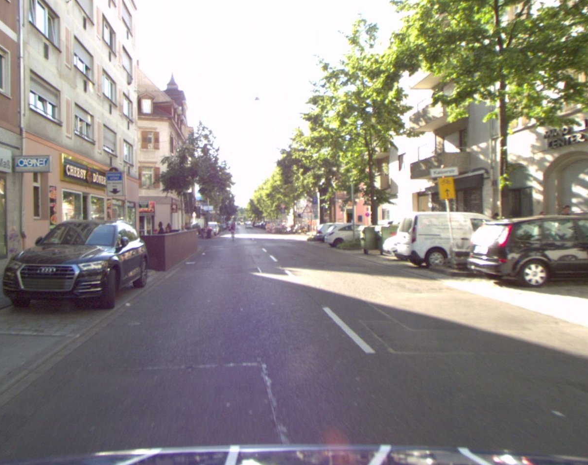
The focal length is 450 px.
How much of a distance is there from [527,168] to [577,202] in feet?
9.42

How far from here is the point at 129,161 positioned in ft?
88.8

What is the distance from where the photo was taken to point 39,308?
6.88 metres

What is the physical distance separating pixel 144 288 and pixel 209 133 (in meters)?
41.4

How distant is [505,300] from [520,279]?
85cm

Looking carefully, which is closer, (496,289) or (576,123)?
(496,289)

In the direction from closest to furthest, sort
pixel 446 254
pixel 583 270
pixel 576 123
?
pixel 583 270, pixel 446 254, pixel 576 123

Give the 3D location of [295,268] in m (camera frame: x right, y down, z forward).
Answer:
(-0.08, 1.27, 15.93)

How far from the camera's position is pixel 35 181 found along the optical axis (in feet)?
47.9

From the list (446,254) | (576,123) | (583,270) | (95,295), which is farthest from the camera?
(576,123)

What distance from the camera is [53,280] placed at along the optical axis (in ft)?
22.9

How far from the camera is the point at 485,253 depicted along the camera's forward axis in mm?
11214

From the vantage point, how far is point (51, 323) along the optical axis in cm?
717

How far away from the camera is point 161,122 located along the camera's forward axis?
141 feet

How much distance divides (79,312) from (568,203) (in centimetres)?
1847

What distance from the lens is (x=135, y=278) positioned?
963 centimetres

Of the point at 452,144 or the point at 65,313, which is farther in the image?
the point at 452,144

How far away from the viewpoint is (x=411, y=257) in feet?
48.8

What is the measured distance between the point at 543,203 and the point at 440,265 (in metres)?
7.88

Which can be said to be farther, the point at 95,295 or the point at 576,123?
the point at 576,123

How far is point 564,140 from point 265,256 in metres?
12.8

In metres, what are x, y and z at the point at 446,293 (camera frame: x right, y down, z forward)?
(3.42, 1.41, 10.99)

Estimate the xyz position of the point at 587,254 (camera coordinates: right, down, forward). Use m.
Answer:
(6.25, 0.45, 10.69)
